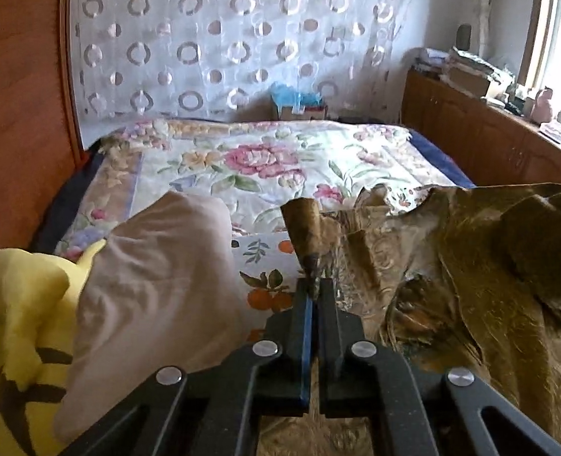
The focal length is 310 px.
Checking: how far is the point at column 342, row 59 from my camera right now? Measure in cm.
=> 180 cm.
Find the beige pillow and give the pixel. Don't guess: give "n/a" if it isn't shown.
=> column 157, row 292
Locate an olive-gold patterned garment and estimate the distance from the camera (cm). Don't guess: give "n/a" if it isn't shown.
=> column 484, row 292, 27 cm
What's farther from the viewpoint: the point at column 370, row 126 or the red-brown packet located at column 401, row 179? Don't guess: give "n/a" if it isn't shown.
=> n/a
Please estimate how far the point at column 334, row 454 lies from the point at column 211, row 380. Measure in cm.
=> 16 cm.
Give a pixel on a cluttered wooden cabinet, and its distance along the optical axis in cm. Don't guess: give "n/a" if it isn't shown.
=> column 499, row 126, 131 cm
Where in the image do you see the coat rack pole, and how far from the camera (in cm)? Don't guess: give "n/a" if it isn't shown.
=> n/a
